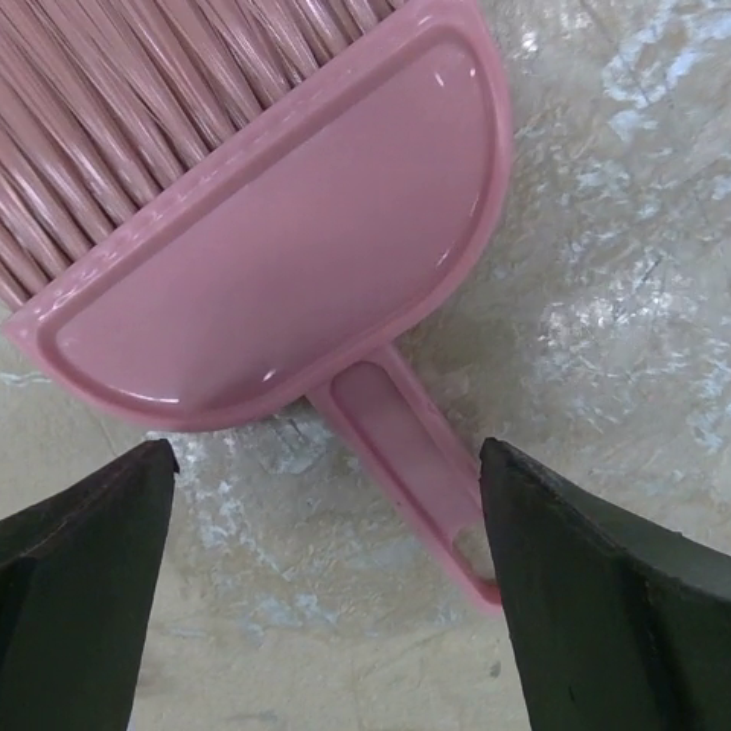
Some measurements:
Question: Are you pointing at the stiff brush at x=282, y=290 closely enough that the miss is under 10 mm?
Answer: No

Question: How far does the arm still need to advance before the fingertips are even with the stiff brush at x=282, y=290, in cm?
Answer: Approximately 3.0 cm.

